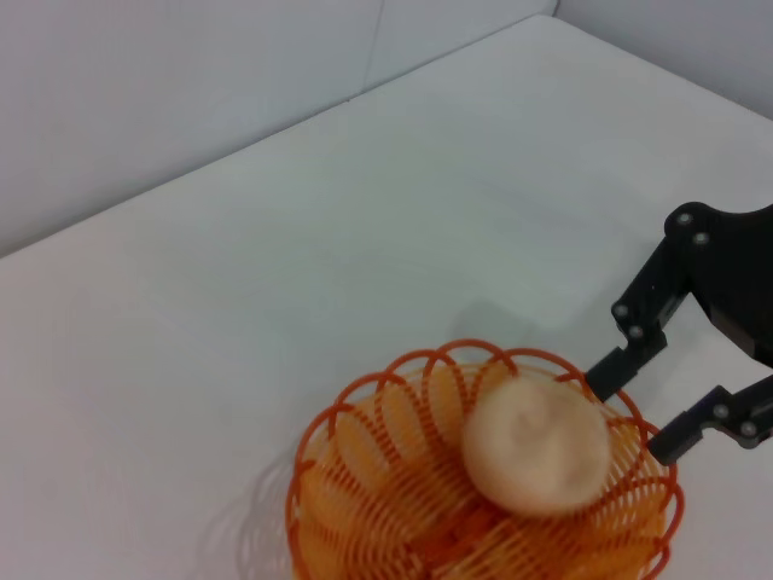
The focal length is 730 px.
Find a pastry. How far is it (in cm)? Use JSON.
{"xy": [538, 442], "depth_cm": 30.7}
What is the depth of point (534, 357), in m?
0.412
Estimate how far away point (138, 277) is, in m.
0.394
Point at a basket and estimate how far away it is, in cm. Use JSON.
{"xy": [364, 482], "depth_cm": 32.3}
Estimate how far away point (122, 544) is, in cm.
28.9
